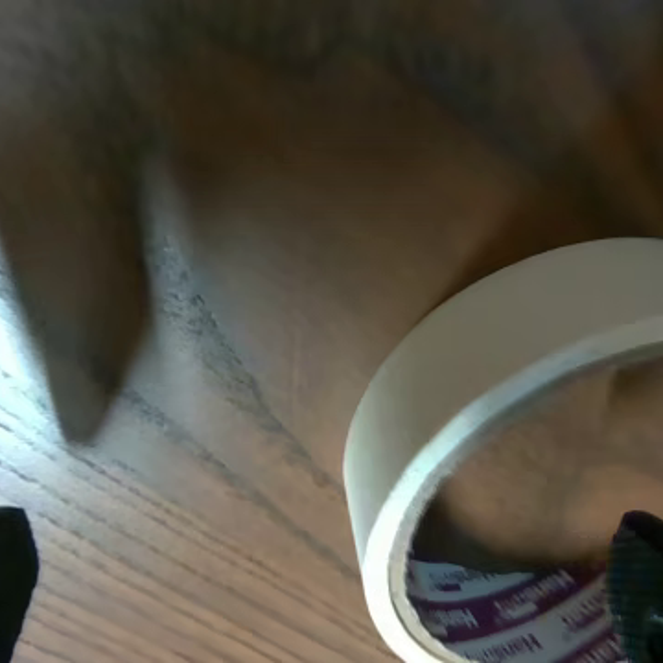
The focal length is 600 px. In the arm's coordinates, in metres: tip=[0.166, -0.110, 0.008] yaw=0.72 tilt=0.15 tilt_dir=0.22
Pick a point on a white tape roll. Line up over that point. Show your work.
White tape roll: at (612, 301)
Going straight down, the gripper lands at: (295, 448)
Gap right in the picture ≈ 0.044 m
Gap up in the picture ≈ 0.038 m
Picture right, in the arm's axes = (cos(yaw), sin(yaw)) = (cos(0.72), sin(0.72)) = (0.752, 0.659)
Picture up, in the arm's axes = (-sin(yaw), cos(yaw)) = (-0.659, 0.752)
Move = gap right × picture right + gap up × picture up = 0.044 × (0.752, 0.659) + 0.038 × (-0.659, 0.752) = (0.008, 0.058) m
Goal = tip + move = (0.166, -0.110) + (0.008, 0.058) = (0.174, -0.052) m
Distance to move = √(0.008² + 0.058²) = 0.059 m
Lined up already (within 0.02 m)? 0.059 ≥ 0.02, so no
